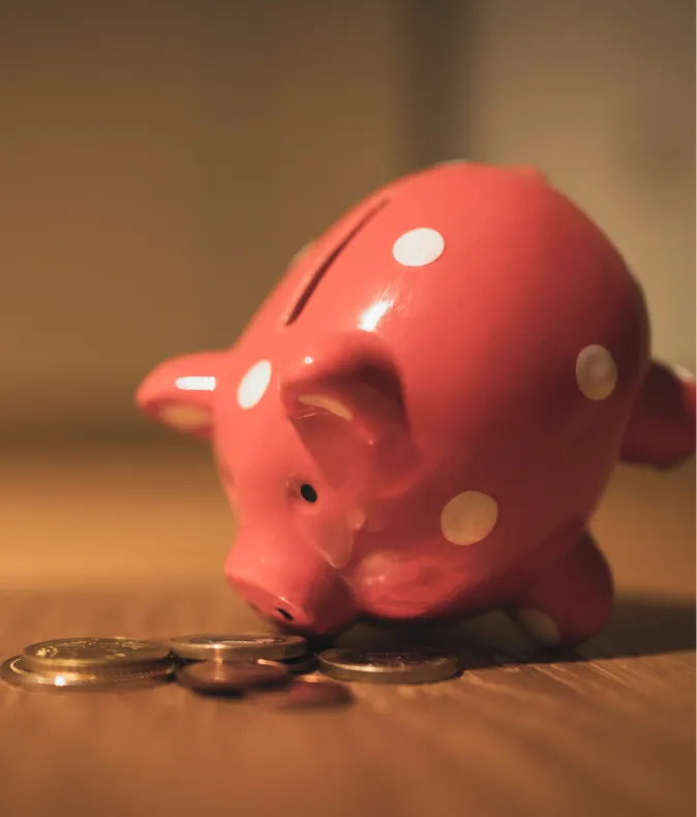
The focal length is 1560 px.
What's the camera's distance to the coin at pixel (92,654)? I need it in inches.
I'd estimate 10.0 inches.
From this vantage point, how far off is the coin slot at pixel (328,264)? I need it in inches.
About 11.0 inches.
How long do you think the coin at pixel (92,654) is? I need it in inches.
close to 0.9 inches
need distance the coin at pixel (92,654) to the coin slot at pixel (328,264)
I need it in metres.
0.081 metres
